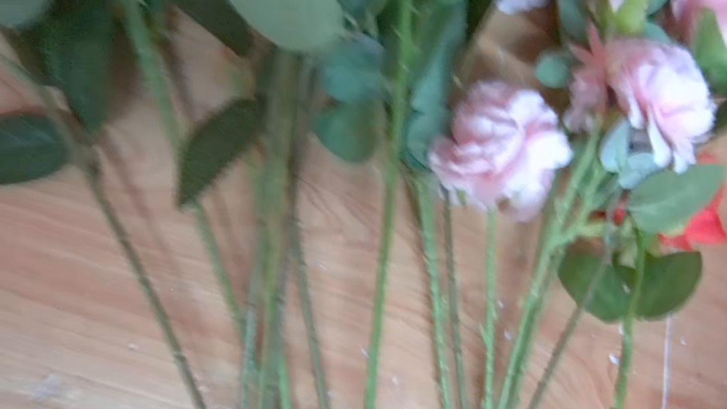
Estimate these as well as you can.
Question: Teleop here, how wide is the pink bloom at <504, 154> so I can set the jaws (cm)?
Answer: 6.1 cm

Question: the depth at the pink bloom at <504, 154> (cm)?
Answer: 22.4 cm

